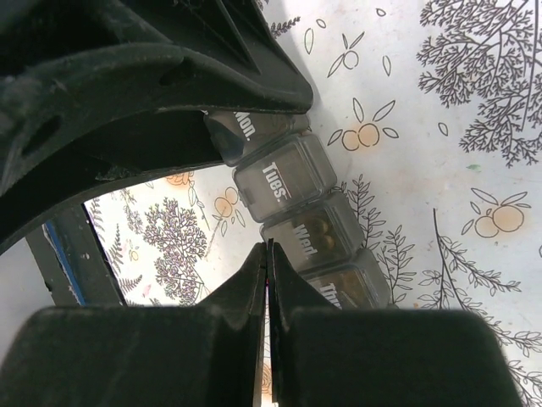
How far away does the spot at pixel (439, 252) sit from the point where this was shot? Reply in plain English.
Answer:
Roughly 13.9 centimetres from the viewpoint.
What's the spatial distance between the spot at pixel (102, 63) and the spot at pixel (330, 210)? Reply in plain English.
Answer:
Around 10.3 centimetres, point to point.
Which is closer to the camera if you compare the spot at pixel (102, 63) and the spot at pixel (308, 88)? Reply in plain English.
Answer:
The spot at pixel (102, 63) is closer.
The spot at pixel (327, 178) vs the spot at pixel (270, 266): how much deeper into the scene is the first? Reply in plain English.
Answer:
I'd say 2.9 centimetres.
